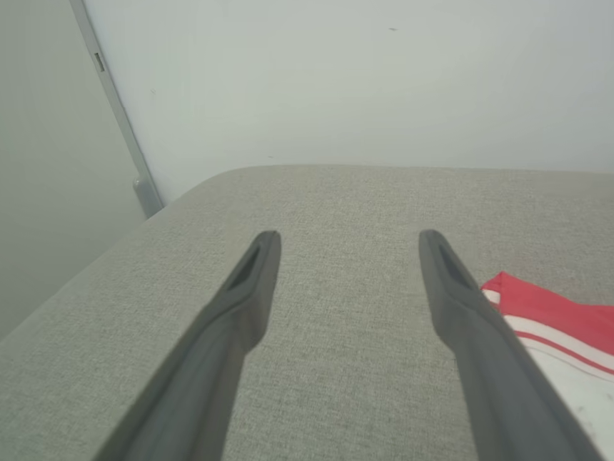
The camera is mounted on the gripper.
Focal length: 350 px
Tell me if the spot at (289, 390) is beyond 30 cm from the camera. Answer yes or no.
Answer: No
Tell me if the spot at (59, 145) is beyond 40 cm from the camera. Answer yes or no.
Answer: Yes
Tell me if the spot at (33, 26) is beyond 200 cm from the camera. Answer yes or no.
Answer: No
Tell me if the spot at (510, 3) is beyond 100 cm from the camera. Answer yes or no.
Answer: No
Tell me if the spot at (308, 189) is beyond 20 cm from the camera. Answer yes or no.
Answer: Yes
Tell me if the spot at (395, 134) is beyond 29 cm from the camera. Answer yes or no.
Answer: Yes
